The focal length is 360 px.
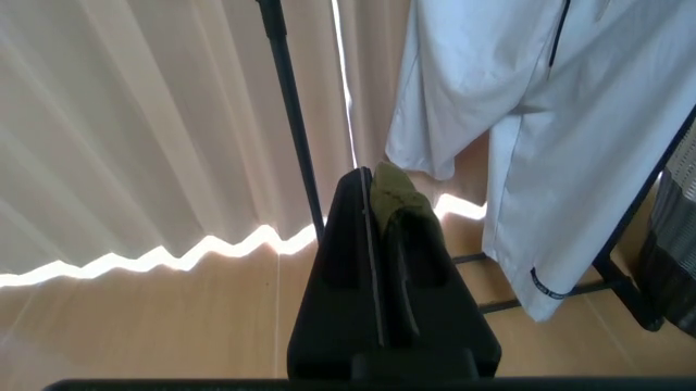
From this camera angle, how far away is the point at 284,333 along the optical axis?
3.225ft

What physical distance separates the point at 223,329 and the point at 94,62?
736mm

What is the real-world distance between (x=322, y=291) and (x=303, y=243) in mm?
1116

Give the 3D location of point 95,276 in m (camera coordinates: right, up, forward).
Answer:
(-0.847, -0.280, 1.212)

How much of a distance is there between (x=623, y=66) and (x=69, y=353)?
4.614ft

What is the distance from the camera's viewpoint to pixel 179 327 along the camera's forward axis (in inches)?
40.92

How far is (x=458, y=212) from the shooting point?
45.99 inches

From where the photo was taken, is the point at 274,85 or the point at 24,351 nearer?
the point at 274,85

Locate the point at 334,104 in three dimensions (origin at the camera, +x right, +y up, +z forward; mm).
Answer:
(-23, 214, 853)

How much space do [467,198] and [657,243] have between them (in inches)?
18.57

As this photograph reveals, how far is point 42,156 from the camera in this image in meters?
0.89

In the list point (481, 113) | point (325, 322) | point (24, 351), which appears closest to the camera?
point (325, 322)

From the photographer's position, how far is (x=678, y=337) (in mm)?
833

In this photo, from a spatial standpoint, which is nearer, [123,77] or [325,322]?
[325,322]

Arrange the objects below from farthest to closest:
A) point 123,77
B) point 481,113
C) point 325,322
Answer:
1. point 123,77
2. point 481,113
3. point 325,322

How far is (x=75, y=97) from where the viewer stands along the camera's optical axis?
2.590 feet

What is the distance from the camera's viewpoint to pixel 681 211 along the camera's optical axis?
0.75m

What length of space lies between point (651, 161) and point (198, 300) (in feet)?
3.66

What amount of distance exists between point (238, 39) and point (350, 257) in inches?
29.06

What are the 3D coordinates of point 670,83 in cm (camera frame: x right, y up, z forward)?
(33.4, 11.4, 36.5)

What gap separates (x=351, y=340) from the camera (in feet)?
0.24

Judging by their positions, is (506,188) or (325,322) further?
(506,188)

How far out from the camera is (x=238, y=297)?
108.6cm
